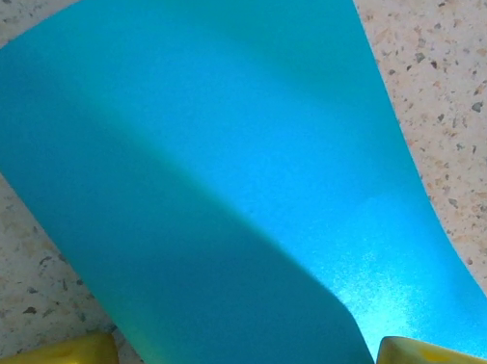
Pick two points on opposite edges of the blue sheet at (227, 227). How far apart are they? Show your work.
True size: about 9.2 cm
Edges: (98, 298), (401, 134)
Apparent size = sqrt((401 - 98)^2 + (298 - 134)^2) = 345 px
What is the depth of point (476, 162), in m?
0.123
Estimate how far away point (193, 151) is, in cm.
8.6
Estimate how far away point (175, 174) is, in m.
0.084
